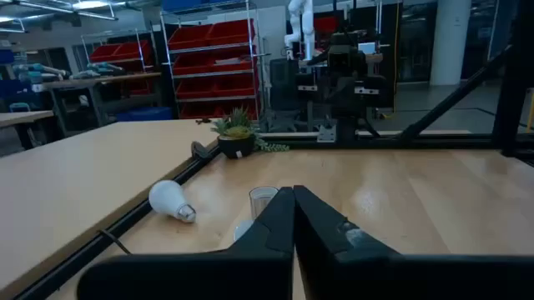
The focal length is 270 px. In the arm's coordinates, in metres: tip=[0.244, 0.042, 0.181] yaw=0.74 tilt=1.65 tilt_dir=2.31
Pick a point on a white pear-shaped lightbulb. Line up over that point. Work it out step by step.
White pear-shaped lightbulb: at (168, 200)
Spot straight below the gripper: below the image
Offset right in the image ≈ -0.194 m
Offset up in the image ≈ 0.318 m
Image right, in the arm's axes = (cos(yaw), sin(yaw)) = (cos(0.74), sin(0.74)) = (0.738, 0.674)
Image up, in the arm's axes = (-sin(yaw), cos(yaw)) = (-0.674, 0.738)
Move = offset right × image right + offset up × image up = -0.194 × (0.738, 0.674) + 0.318 × (-0.674, 0.738) = (-0.358, 0.104) m
Goal = tip + move = (0.244, 0.042) + (-0.358, 0.104) = (-0.114, 0.146) m
Distance to move = √((-0.358)² + 0.104²) = 0.373 m
Lined up already (within 0.02 m)? 0.373 ≥ 0.02, so no
